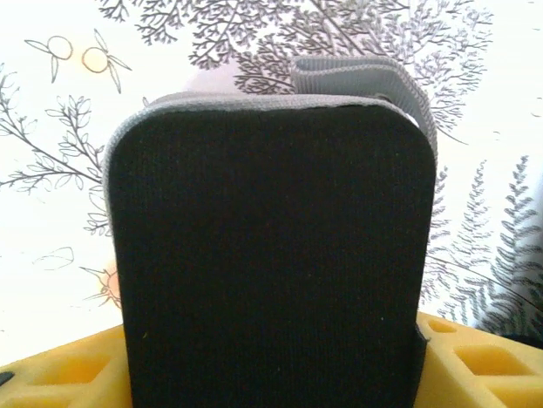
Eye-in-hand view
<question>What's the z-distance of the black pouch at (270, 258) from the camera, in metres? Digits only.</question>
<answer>0.062</answer>
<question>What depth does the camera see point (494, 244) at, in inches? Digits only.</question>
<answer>5.4</answer>
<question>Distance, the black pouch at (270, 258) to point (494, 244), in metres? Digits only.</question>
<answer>0.120</answer>
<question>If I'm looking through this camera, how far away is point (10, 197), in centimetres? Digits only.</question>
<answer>9.5</answer>
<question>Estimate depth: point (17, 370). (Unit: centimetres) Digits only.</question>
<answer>6.4</answer>
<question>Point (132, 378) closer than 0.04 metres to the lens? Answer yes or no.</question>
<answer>no</answer>
